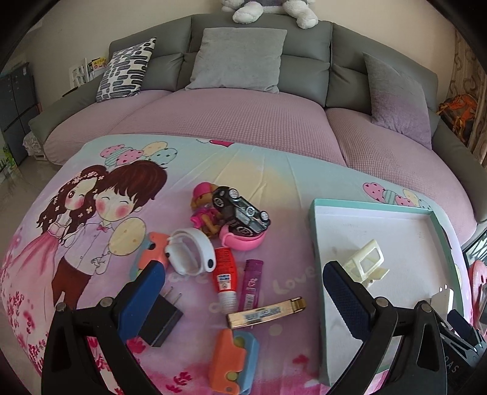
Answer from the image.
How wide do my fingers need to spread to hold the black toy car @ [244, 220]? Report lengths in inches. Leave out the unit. 1.4
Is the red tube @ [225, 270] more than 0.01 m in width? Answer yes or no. yes
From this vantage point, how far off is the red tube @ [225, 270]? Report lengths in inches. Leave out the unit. 7.5
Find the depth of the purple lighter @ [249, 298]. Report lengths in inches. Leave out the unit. 7.1
